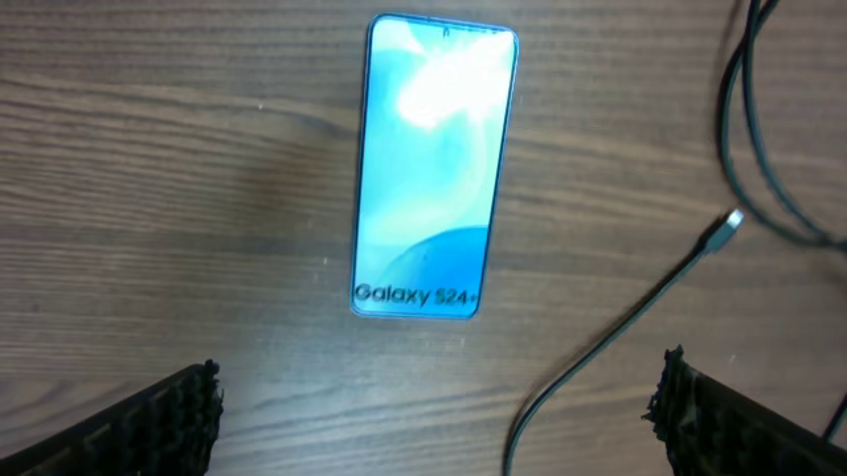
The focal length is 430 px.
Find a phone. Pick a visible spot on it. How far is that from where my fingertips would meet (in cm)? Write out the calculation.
Where the fingertips would meet: pixel (420, 391), depth ≈ 9.5 cm
Phone: pixel (442, 61), depth ≈ 21.3 cm
Forward = object depth - fingertip depth = 21.3 - 9.5 = 11.8 cm
Right of the fingertips ≈ 1.0 cm
Down from the fingertips ≈ -12.2 cm
Straight-line distance = √(forward² + right² + down²) = √(11.8² + 1.0² + (-12.2)²) = 17.0 cm
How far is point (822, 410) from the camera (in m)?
0.325
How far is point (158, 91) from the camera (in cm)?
20.8
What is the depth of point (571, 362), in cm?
28.3
